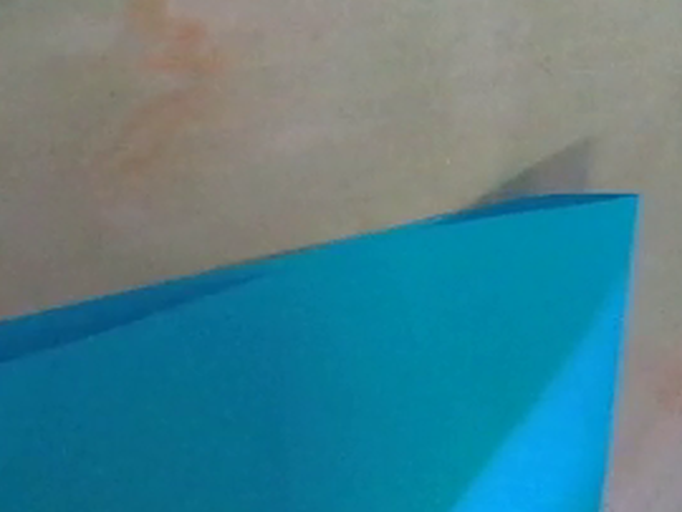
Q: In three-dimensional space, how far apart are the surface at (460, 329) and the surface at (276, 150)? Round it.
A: About 1 in.
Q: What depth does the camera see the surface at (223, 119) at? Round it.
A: About 3 in.
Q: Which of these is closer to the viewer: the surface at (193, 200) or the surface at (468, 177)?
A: The surface at (193, 200).
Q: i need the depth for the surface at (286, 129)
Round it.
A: About 3 in.
